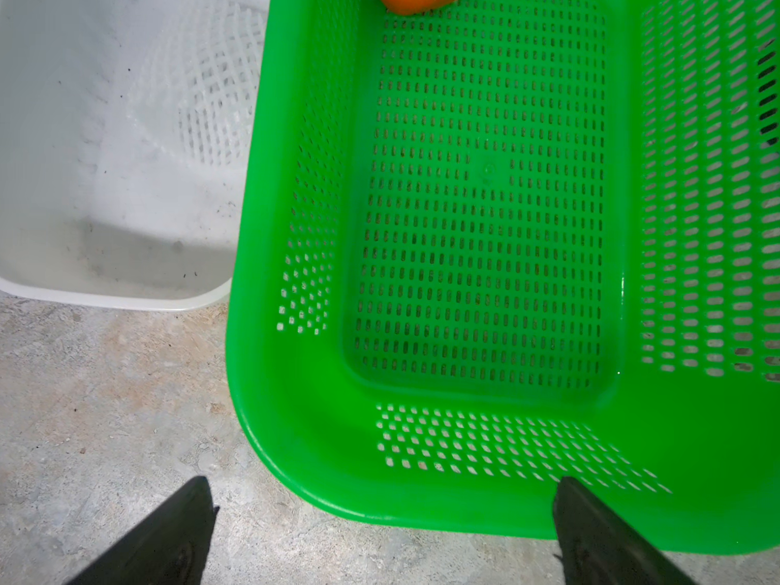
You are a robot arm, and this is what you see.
[request] Forward gap along the tool axis between gripper tips and the green basket at x=549, y=282, in cm? A rough figure will do. Return JSON.
[reply] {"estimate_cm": 16}
[request] How much should the hand move up or down, in its own frame, to line up with the white tub at x=98, y=188, in cm? A rough figure will do. Return JSON. Positive means up.
[reply] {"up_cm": 4}
[request] Which way to the white tub at x=98, y=188 from the tool tip, left or right? Return JSON.
[reply] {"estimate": "left"}
[request] Give me the range from the camera to the white tub at x=98, y=188. (in cm) A rough figure will do. Return JSON.
[reply] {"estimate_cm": 25}
[request] For alignment with the green basket at x=549, y=282, would you move the gripper left or right? Return JSON.
[reply] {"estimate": "right"}
